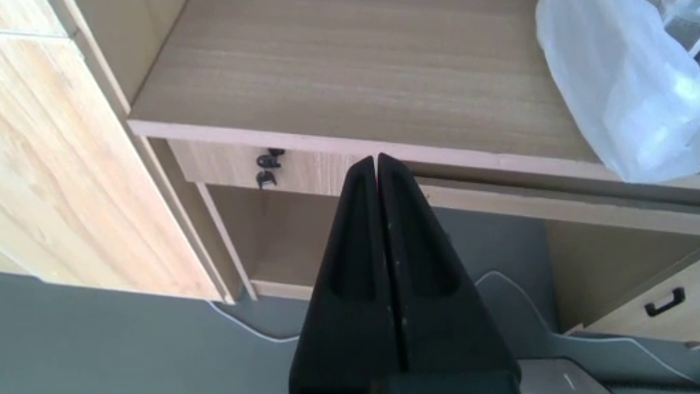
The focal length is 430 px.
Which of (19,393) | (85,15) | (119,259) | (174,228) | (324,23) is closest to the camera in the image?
(85,15)

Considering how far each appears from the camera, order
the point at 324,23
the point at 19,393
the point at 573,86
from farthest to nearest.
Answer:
the point at 19,393, the point at 324,23, the point at 573,86

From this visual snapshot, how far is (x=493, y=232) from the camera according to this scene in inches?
48.34

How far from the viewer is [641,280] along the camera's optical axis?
0.781 metres

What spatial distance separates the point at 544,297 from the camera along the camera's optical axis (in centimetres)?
112.7

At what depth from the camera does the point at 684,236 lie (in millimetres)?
691

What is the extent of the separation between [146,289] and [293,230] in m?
0.351

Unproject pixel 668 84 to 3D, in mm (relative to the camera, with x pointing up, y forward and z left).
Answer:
(100, 392, -282)

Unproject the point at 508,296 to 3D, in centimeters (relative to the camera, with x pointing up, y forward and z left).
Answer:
(-25.2, 112.4, -40.1)

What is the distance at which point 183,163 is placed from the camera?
0.589 meters

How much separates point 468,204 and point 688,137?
0.818 feet

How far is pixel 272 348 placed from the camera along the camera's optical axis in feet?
3.376

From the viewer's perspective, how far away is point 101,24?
431 mm

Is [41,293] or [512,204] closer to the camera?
[512,204]

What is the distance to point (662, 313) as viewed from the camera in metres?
0.841

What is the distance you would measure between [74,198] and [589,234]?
3.314 ft

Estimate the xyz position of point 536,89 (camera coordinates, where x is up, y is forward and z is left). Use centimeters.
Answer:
(13.2, 53.9, -22.8)

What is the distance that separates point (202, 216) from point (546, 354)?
2.801ft

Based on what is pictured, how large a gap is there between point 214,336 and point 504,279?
0.746 meters

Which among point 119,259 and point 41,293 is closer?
point 119,259

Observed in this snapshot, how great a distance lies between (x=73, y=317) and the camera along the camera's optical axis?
104.8 centimetres

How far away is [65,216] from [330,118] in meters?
0.492

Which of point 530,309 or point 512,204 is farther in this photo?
point 530,309
